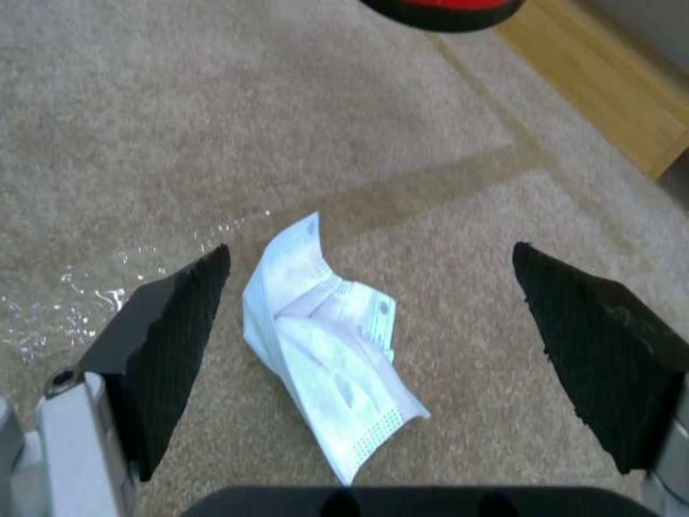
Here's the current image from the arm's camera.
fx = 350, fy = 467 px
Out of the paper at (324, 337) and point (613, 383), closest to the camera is point (613, 383).
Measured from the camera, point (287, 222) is 10.9 inches away.
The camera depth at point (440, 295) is 11.6 inches.
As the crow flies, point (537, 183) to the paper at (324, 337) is 15.4 inches.
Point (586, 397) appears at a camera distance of 3.6 inches.
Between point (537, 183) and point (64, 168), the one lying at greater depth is point (537, 183).
